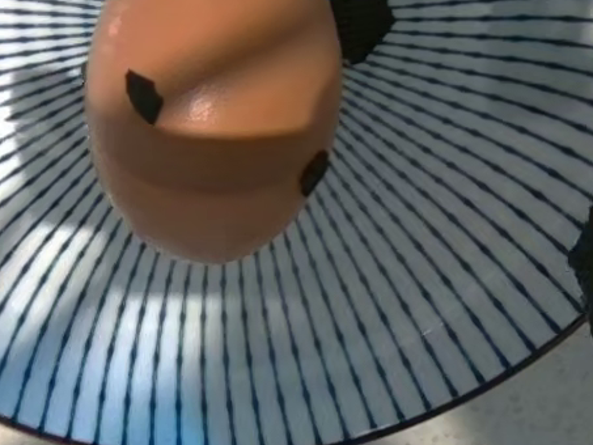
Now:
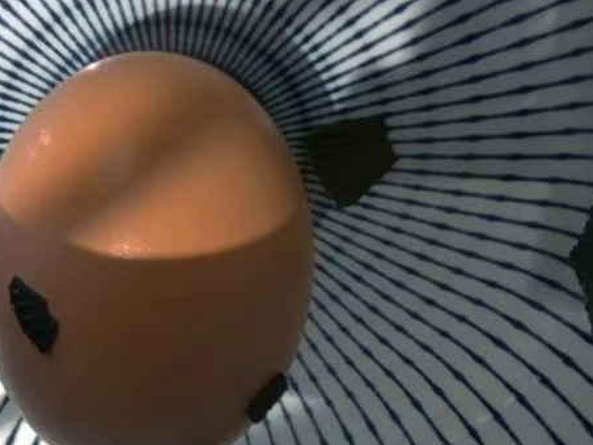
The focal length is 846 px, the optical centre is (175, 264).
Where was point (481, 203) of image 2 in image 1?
[462, 60]
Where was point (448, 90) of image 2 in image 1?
out of view
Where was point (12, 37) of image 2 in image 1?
out of view
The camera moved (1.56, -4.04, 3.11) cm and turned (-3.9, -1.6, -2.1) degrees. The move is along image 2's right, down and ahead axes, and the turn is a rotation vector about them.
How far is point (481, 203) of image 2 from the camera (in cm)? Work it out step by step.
In image 1: (462, 60)
Lens distortion: small
With the camera's turn undone = (462, 60) rotated by (3.9, 1.6, 2.1) degrees = (503, 7)
Parallax in y = 7 − 203 = -196 px
Pixels from centre = 7 − 264 = -257 px
Depth = (focal length × move down − pixels from centre × move ahead) ÷ parallax = (846 × (-4.04) − (-257) × 3.11) ÷ (-196) = (-3417.84 − (-799.27)) ÷ (-196) = -2618.57 ÷ (-196) = 13.4 cm
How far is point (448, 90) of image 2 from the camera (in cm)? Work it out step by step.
In image 1: out of view, so can't triangulate
Estimated depth ≈ 12.4 cm
